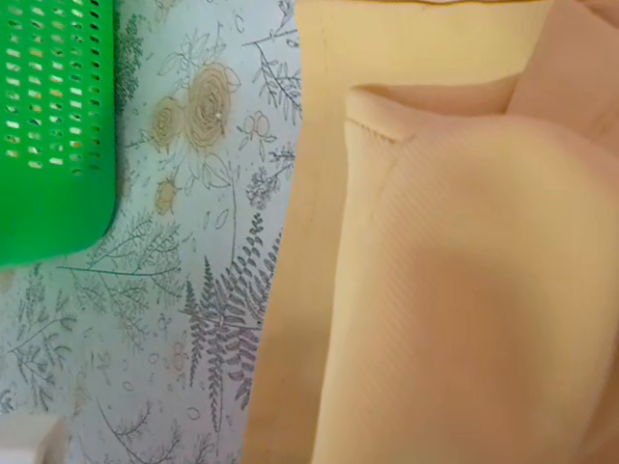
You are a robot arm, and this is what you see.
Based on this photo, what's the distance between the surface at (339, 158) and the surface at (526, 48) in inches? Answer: 3.4
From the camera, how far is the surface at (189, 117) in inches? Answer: 13.8
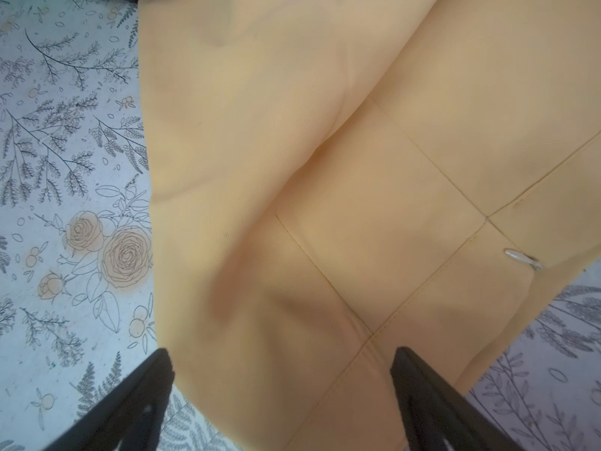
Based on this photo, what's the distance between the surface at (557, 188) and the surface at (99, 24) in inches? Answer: 14.4
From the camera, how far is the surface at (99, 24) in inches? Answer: 8.4
